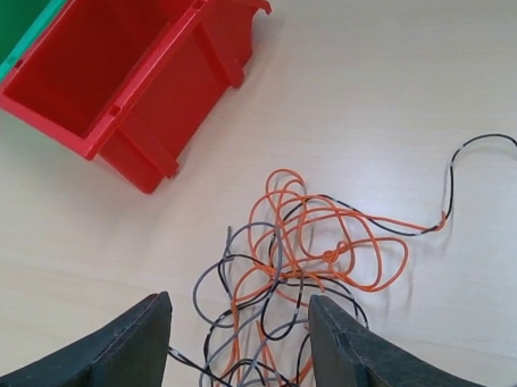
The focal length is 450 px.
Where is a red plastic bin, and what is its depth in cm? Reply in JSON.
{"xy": [89, 89], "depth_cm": 35.9}
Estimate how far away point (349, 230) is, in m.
0.289
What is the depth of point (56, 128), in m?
0.287
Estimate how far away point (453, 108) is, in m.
0.295
